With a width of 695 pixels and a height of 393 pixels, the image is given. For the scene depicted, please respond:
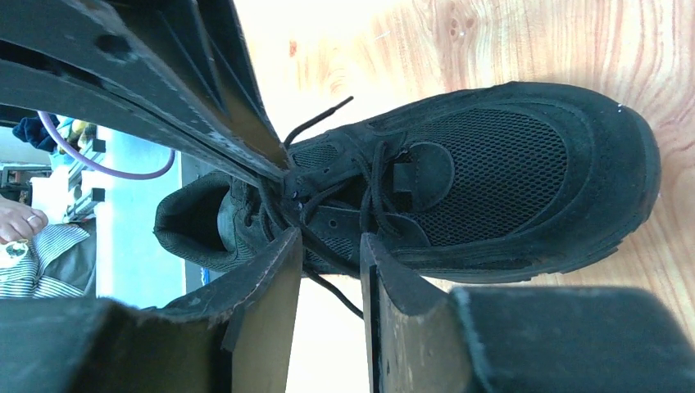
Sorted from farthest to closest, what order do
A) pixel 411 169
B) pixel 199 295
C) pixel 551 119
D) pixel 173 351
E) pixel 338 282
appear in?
pixel 338 282
pixel 411 169
pixel 551 119
pixel 199 295
pixel 173 351

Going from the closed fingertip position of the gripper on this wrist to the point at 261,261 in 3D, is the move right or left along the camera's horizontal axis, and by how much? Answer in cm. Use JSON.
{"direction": "left", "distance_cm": 1.9}

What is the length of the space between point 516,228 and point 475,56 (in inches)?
4.99

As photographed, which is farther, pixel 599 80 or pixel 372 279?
pixel 599 80

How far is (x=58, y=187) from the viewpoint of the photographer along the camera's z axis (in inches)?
36.51

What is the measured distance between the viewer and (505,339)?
0.03m

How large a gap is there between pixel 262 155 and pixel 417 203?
0.221 feet

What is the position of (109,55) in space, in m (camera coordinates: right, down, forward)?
(-0.063, -0.038, 0.094)

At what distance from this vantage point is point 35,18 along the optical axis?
80 millimetres

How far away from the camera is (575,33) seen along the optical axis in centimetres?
17.6

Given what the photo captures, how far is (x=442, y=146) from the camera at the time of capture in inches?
5.78

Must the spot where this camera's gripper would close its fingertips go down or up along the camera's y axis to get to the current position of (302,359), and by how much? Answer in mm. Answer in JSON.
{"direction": "down", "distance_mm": 123}

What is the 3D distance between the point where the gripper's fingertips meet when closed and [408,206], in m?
0.04

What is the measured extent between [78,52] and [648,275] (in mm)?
223

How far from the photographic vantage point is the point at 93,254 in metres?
0.90

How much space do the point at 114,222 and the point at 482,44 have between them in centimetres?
74.5

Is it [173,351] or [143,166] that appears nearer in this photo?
[173,351]

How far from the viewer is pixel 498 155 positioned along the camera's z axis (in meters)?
0.14

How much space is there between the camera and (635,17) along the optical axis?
0.16 meters

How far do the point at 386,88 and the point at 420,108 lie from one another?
9.3cm

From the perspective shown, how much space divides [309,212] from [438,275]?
65 millimetres

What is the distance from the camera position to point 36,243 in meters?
0.85

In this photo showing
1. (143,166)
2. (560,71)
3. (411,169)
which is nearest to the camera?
(411,169)

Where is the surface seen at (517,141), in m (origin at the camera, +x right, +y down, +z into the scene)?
(0.066, -0.020, 0.134)

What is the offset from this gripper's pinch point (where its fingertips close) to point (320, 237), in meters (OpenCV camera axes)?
(-0.005, 0.002, 0.017)

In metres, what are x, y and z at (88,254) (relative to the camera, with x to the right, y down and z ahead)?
(-0.660, 0.154, 0.897)

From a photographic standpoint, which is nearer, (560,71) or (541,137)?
(541,137)
